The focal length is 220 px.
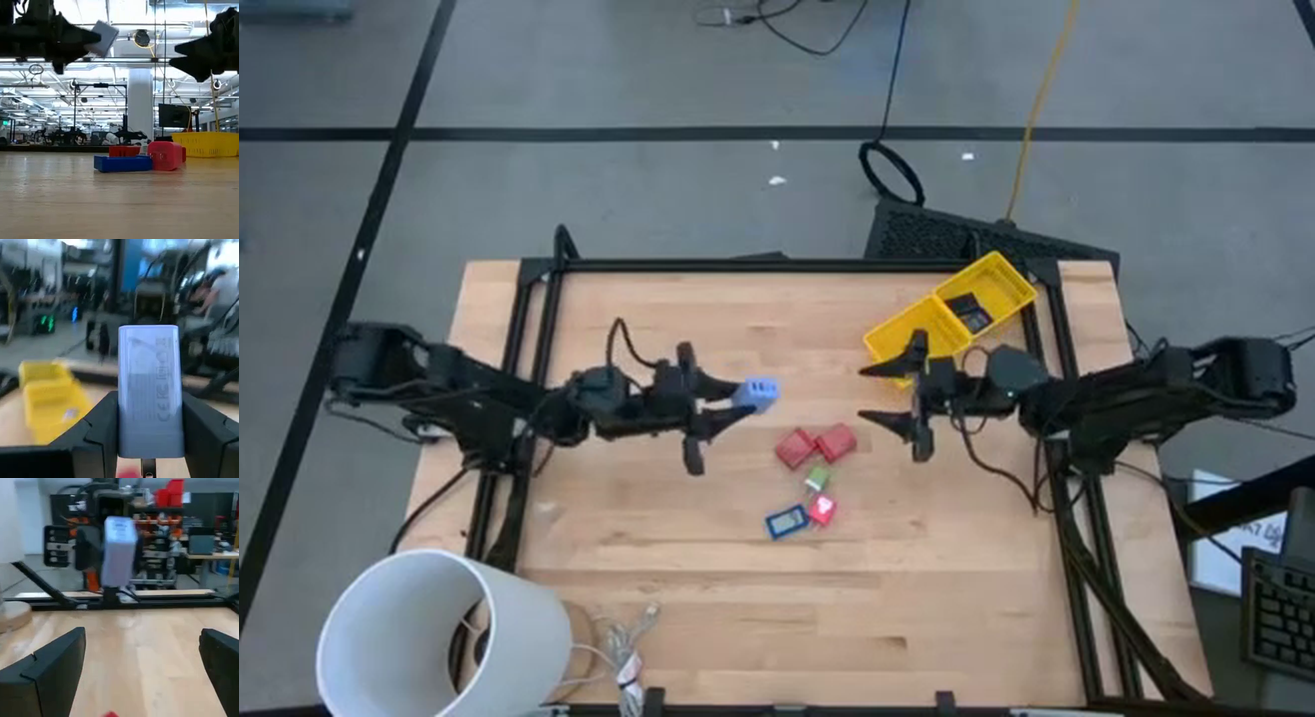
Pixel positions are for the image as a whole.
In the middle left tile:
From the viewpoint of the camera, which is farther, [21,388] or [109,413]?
[21,388]

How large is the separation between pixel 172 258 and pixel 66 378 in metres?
0.418

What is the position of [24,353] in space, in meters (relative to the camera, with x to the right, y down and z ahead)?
(-1.574, -0.082, 3.594)

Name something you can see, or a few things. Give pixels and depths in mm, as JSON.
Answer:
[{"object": "pale blue rectangle", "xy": [149, 398], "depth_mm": 88}]

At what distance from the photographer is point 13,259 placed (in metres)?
4.658

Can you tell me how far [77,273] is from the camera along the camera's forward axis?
211.49 inches

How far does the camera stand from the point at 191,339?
305mm

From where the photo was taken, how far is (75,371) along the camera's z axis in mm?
681

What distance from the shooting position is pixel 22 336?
15.196 ft

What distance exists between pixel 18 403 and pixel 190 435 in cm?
50.5

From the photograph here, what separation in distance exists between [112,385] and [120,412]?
0.541 m

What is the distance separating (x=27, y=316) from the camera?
15.445ft

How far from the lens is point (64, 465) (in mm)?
37

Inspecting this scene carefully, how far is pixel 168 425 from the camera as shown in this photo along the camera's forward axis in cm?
8.5

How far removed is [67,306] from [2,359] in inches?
109.93

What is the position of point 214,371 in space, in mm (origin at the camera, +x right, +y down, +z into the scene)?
(348, 47, 773)

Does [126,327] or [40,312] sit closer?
[126,327]

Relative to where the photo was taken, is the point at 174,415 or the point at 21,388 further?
the point at 21,388
